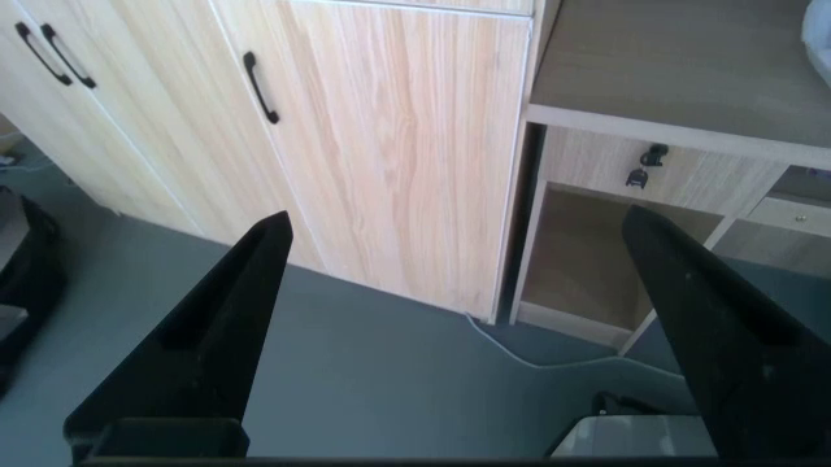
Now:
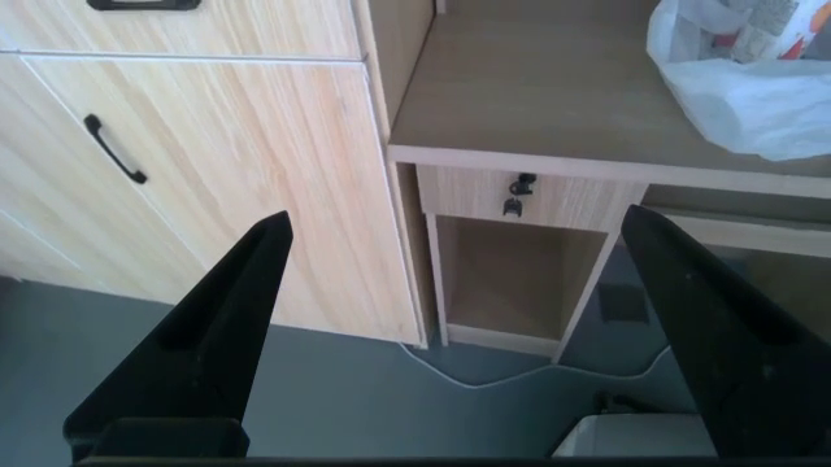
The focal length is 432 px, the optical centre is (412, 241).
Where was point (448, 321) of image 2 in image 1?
[522, 298]
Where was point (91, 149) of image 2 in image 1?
[237, 87]
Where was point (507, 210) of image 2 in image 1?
[630, 181]
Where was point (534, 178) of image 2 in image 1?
[666, 150]
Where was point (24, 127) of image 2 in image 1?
[182, 62]
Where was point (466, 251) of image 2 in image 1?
[543, 234]
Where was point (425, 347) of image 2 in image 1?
[492, 322]
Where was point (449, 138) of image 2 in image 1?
[589, 103]
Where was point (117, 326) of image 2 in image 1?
[202, 266]
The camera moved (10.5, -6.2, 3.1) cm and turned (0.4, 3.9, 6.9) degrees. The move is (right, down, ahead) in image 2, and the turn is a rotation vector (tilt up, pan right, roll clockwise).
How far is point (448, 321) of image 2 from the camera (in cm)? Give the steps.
In image 1: (522, 298)
Lens distortion: small
Without the rotation = (522, 298) rotated by (-0.4, -3.9, -6.9) degrees = (497, 288)
Parallax in x = 497 − 448 = 49 px
Pixels from centre = 497 − 412 = 85 px
Depth = (focal length × move right − pixels from centre × move ahead) / parallax = (432 × 10.5 − 85 × 3.1) / 49 = (4536 − 263.5) / 49 = 4272.5 / 49 = 87.2 cm
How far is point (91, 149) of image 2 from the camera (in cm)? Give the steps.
In image 1: (237, 87)
Lens distortion: small
Without the rotation = (237, 87) rotated by (-0.4, -3.9, -6.9) degrees = (184, 110)
Parallax in x = 184 − 91 = 93 px
Pixels from centre = 184 − 412 = -228 px
Depth = (focal length × move right − pixels from centre × move ahead) / parallax = (432 × 10.5 − (-228) × 3.1) / 93 = (4536 − (-706.8)) / 93 = 5242.8 / 93 = 56.4 cm
